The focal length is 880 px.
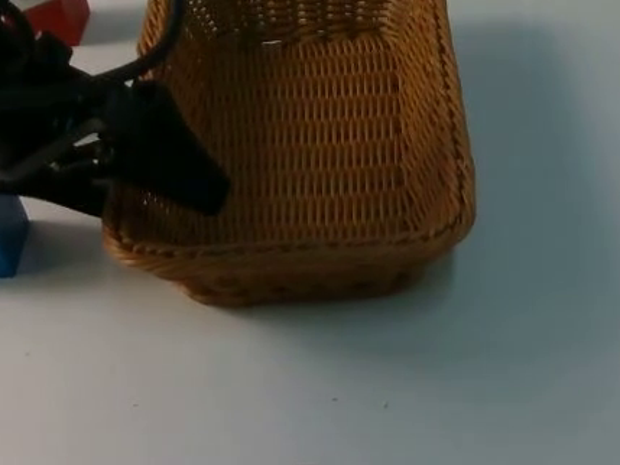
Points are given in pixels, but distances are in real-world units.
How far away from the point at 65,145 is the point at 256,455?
176mm

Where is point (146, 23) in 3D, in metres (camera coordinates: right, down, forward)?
(-0.106, -0.136, 0.603)

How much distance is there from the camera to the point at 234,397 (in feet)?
1.528

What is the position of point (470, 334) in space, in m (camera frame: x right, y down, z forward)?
(0.089, 0.056, 0.480)

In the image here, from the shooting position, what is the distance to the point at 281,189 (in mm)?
564

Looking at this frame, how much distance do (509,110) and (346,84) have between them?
116 mm

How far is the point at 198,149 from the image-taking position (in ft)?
1.517

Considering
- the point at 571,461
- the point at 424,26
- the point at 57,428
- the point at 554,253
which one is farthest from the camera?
the point at 424,26

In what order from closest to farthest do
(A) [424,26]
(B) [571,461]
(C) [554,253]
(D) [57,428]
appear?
(B) [571,461], (D) [57,428], (C) [554,253], (A) [424,26]

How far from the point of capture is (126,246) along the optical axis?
0.459m

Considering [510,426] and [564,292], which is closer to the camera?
[510,426]

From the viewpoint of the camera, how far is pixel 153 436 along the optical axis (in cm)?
45.4

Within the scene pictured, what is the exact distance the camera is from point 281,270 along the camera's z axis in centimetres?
45.5

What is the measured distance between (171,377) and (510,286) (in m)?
0.198

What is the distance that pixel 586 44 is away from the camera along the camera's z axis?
0.659m

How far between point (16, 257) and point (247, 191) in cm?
14.4

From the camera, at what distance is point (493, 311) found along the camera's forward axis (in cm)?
49.0

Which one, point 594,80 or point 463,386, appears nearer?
point 463,386

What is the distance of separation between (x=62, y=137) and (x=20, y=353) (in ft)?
0.473

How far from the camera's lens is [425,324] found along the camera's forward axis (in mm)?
488

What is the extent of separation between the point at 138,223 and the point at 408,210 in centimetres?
16.1

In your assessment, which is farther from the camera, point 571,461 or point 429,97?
point 429,97

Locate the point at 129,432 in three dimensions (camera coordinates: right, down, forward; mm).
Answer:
(-93, 104, 457)
